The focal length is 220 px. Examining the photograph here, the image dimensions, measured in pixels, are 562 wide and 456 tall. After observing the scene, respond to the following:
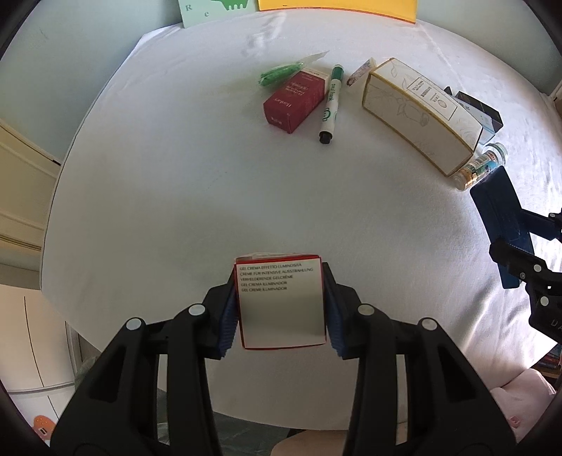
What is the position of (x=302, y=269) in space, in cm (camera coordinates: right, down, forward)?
(0.9, 2.1, 9.8)

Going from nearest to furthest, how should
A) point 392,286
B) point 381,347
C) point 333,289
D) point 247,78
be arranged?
1. point 381,347
2. point 333,289
3. point 392,286
4. point 247,78

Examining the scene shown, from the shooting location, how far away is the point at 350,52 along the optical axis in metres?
0.256

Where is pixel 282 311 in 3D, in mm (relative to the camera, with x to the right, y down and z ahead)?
(0, 41, 95)

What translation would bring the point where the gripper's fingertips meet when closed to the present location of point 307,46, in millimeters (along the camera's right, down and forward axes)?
(41, -329, 135)

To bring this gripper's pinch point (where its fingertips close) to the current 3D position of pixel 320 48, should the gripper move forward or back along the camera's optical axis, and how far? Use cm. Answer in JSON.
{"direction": "forward", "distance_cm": 13.1}

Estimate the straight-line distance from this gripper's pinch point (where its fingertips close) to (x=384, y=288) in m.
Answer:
0.104

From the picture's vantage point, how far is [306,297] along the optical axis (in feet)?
0.313

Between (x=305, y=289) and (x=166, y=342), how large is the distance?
0.065 meters

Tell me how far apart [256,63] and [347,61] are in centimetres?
14.3

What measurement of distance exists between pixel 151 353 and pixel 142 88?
1.518 feet

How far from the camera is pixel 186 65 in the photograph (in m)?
0.290

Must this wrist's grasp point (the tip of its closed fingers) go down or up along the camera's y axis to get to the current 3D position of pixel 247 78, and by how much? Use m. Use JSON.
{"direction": "up", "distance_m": 0.252}

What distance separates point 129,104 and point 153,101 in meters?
0.083

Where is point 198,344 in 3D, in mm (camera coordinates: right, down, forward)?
(-30, 43, 64)

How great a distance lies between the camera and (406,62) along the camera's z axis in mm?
244

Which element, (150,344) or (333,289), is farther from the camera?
(333,289)

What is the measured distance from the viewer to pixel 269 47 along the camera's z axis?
27.3 cm

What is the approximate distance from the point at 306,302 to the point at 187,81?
0.379m

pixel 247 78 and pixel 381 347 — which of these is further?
pixel 247 78

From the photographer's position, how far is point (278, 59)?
0.871ft

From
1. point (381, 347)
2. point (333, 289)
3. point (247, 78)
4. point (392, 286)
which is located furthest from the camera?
point (247, 78)

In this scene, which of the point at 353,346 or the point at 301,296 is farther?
the point at 301,296

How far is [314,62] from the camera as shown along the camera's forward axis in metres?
0.256

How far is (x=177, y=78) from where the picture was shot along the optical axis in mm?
286

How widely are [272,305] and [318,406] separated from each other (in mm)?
153

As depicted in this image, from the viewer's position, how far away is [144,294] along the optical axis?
19.7cm
